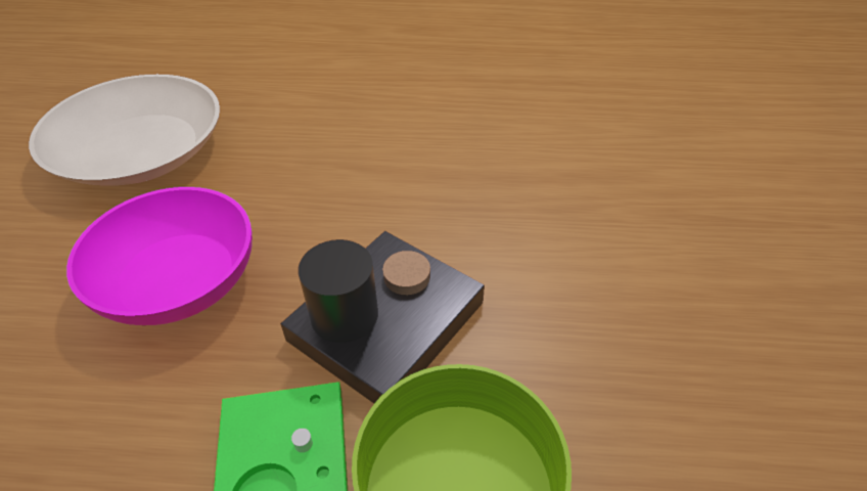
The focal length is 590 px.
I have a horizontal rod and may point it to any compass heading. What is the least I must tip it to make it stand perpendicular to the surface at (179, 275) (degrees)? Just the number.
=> 90
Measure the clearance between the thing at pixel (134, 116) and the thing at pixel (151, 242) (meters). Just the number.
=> 0.029
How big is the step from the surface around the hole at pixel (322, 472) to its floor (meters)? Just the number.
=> 0.004
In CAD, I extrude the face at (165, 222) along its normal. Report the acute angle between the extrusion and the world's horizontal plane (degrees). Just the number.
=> 41
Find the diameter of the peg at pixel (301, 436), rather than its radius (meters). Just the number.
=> 0.008
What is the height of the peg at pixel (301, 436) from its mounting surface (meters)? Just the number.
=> 0.007
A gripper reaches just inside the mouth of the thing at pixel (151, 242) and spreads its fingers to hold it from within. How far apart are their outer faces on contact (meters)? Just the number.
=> 0.088
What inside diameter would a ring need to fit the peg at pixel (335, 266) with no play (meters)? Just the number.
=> 0.034
